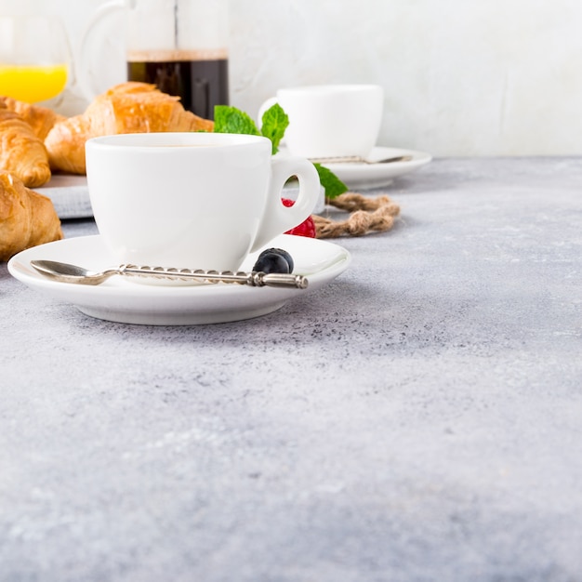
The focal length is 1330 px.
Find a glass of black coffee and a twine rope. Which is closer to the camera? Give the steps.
Glass of black coffee: at (185, 76), depth ~ 97.1 cm
Twine rope: at (358, 216), depth ~ 76.1 cm
Compare the depths: 76.1 < 97.1
Closer: twine rope
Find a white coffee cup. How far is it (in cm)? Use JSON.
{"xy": [191, 197], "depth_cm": 56.4}
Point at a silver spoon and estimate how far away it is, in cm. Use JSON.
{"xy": [166, 273], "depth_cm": 55.9}
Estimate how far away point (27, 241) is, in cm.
68.3
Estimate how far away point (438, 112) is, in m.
1.139
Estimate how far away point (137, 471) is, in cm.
44.6
